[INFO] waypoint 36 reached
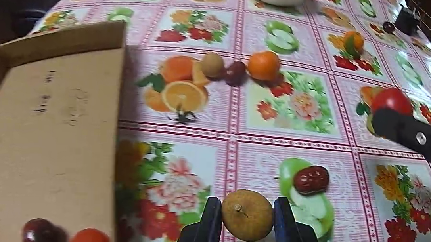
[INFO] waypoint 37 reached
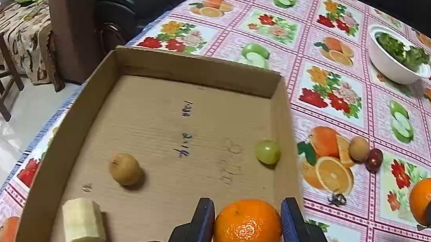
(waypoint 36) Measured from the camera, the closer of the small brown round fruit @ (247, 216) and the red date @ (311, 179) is the small brown round fruit.
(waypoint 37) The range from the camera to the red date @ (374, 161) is 251 mm.
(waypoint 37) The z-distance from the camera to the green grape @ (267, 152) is 225 mm.
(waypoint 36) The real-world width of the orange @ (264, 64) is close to 35 mm.
